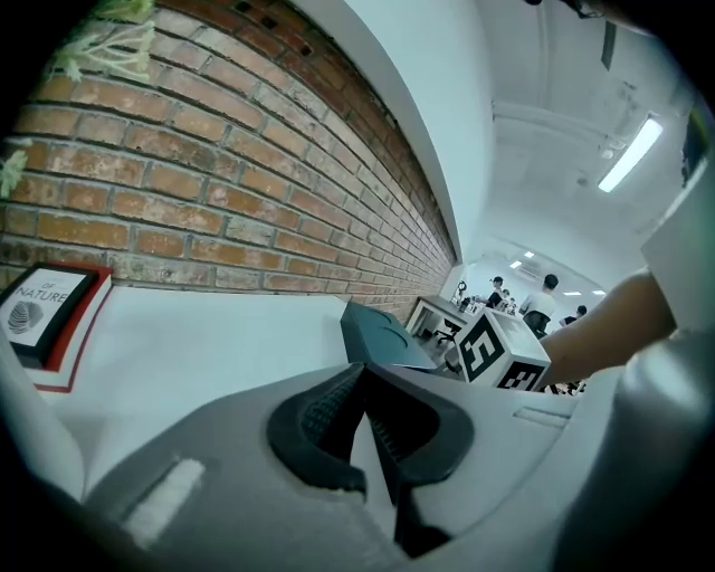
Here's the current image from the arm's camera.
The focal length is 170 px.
what is distance between the brick wall at (223, 201) and point (293, 324)
(in centimetres) 31.3 centimeters
what is distance between point (447, 296) and point (431, 276)
(in centimetres) 120.3 centimeters
what is distance between point (441, 314) and point (447, 331)
(in centimetres) 199.0 centimeters
what is distance between point (384, 205) and point (359, 237)
(in centimetres) 18.9 centimeters
From the camera's viewpoint, is point (447, 296) closer in than the brick wall at (223, 201)? True or false? false
From where the camera stands, is point (447, 331) or point (293, 324) closer? point (293, 324)
Which lies at the greater depth: point (384, 205) or point (441, 314)? point (441, 314)
Estimate depth: point (359, 237). (in centimetres) 64.2 centimeters
